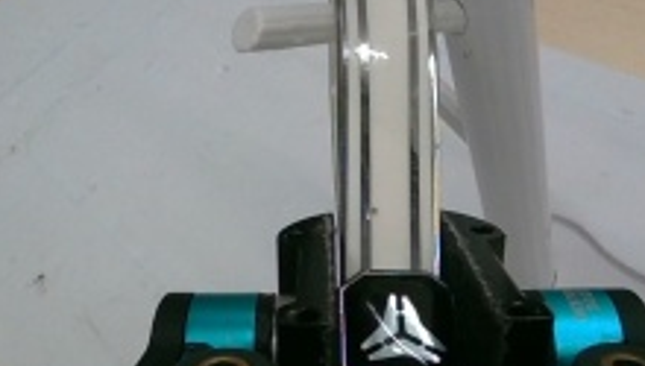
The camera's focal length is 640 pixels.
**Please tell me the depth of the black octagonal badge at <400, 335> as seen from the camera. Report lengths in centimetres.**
8.9 cm

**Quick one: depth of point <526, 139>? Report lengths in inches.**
6.3 in

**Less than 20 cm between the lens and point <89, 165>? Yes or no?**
no

